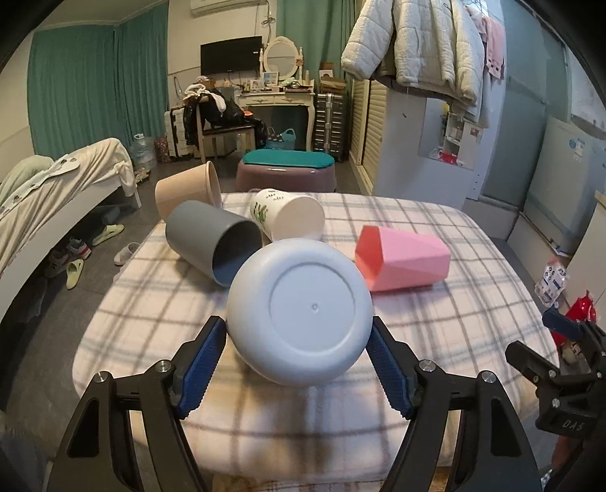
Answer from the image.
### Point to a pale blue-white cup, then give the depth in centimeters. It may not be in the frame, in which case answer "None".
(301, 312), 9.3 centimetres

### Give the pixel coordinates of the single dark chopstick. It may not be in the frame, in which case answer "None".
None

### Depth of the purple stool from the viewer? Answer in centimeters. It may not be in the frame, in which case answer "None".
66.5

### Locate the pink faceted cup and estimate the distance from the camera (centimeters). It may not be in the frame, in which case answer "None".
(403, 259), 19.8 centimetres

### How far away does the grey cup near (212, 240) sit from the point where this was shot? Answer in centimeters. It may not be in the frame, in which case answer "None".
19.9

